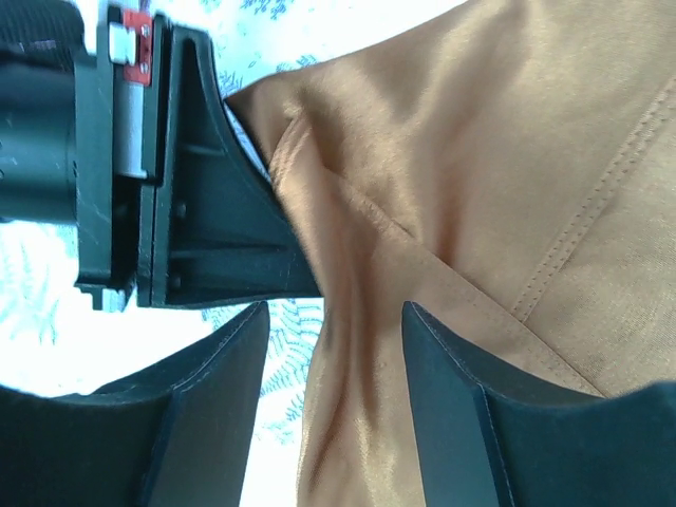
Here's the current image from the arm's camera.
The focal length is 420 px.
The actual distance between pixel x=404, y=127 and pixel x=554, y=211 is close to 7.0 centimetres.
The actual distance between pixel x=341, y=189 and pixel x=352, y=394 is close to 9.8 centimetres.
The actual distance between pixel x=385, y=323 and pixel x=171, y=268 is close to 9.6 centimetres.
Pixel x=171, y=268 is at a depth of 16.1 centimetres.
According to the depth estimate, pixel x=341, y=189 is 18.5 centimetres from the camera.
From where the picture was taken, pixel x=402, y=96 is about 17.7 centimetres away.
